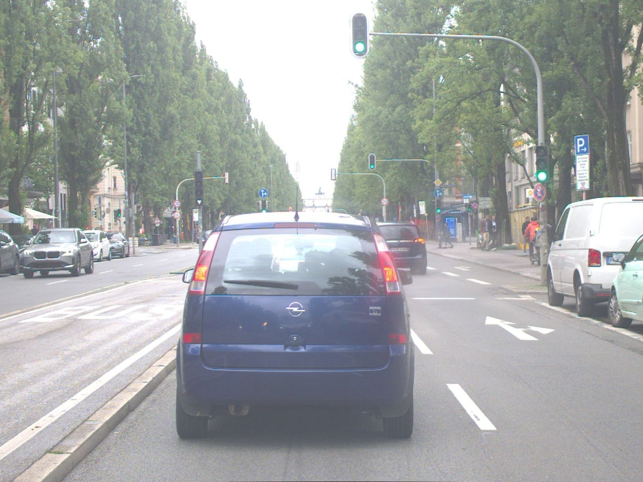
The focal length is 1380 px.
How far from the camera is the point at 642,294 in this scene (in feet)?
62.1

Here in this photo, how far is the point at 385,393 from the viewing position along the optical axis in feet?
29.6

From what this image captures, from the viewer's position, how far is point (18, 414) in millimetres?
10381

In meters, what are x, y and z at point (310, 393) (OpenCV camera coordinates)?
(-0.07, 0.98, 8.94)

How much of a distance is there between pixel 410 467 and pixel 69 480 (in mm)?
2148

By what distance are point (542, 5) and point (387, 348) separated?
43.5 metres

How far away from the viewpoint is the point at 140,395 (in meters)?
11.5

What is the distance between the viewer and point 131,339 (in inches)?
671

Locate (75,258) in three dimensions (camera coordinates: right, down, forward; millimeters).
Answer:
(-8201, 594, 46035)

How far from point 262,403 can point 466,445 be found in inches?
64.3

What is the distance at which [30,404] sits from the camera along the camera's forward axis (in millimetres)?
11049

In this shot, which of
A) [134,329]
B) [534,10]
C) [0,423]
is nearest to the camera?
[0,423]

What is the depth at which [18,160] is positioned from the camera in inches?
2666

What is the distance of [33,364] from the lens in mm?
13836

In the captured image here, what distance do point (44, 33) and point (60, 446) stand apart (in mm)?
68950

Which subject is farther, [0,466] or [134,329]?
[134,329]

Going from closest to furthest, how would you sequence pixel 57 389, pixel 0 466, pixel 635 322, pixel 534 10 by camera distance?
1. pixel 0 466
2. pixel 57 389
3. pixel 635 322
4. pixel 534 10

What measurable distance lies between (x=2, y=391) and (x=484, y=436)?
14.5ft

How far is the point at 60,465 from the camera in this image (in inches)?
323

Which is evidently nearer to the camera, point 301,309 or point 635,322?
point 301,309

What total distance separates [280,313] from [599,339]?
33.1 feet

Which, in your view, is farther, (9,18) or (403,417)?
(9,18)

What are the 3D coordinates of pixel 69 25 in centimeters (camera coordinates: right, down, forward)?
(-1377, -1168, 7519)
